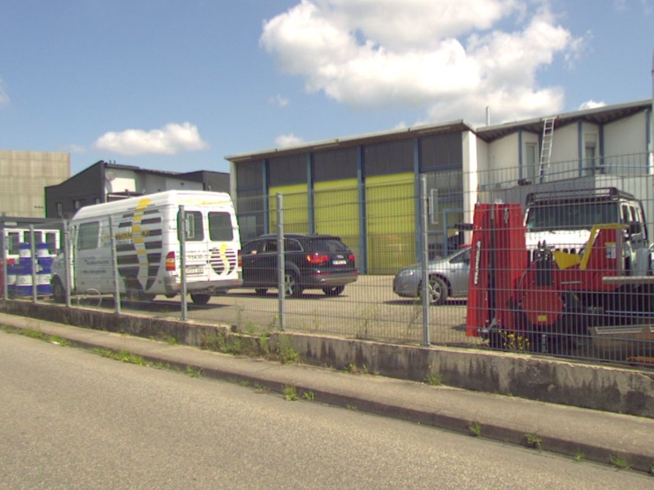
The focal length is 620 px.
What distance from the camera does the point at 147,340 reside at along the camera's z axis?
11.0m

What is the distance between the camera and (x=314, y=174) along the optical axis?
31023 mm

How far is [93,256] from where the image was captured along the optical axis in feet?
50.4

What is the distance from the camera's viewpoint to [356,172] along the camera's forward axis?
2925cm

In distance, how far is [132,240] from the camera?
46.1 feet

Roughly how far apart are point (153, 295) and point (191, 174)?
3632cm

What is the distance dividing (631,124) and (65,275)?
19.8 m

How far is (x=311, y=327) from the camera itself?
31.4 ft

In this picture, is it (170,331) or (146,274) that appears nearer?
(170,331)

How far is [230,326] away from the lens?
373 inches

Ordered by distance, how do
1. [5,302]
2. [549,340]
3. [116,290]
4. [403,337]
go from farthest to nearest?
[5,302], [116,290], [403,337], [549,340]

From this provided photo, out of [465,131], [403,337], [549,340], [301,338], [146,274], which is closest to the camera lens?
[549,340]

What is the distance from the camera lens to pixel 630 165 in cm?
2036

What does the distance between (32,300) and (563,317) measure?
551 inches

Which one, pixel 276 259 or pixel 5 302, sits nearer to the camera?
pixel 276 259

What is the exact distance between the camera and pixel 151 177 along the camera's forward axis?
5356 centimetres

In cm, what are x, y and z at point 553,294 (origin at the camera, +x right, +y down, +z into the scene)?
(241, 51, 646)

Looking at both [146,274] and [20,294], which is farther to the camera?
[20,294]

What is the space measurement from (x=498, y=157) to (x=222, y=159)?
14.9 metres

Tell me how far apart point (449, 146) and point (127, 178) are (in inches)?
1306

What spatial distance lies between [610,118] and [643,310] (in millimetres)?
20510

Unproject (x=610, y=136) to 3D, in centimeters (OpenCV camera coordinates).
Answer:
(1103, -411, 2352)

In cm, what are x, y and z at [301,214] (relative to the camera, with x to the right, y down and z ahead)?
(-129, -152, 3192)
